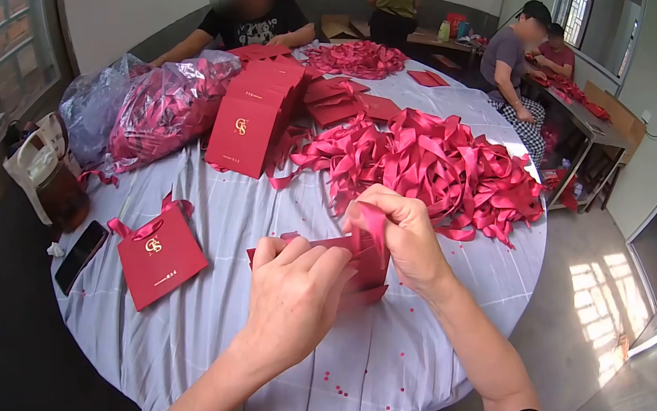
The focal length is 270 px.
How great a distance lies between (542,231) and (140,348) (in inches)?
28.54

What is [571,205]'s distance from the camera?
1.322m

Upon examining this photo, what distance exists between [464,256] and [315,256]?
0.949ft

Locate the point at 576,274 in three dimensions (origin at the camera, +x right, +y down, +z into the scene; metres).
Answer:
(1.617, 0.453, 1.187)

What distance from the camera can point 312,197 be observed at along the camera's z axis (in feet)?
1.555

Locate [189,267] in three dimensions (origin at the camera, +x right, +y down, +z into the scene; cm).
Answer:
(-20.5, 9.0, 35.7)

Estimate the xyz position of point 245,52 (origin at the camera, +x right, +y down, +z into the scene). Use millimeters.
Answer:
(-251, -454, 691)

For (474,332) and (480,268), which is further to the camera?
(480,268)

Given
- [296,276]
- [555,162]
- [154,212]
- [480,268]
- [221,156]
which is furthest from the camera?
[555,162]

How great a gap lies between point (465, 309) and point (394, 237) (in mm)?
109

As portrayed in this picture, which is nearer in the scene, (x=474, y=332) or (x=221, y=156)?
(x=474, y=332)

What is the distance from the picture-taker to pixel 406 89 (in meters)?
0.786

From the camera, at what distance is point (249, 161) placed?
500 mm

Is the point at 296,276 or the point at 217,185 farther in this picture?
the point at 217,185

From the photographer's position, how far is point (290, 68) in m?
0.563

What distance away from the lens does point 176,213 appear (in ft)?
1.347

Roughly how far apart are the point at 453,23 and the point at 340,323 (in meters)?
3.436

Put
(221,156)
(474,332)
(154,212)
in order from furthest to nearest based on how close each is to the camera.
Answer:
(221,156) → (154,212) → (474,332)

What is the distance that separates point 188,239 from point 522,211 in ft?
1.867

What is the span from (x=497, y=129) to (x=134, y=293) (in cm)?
93.1

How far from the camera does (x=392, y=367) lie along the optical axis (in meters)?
0.286

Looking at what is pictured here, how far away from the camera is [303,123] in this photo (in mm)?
620

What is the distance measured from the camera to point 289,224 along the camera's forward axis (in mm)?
433
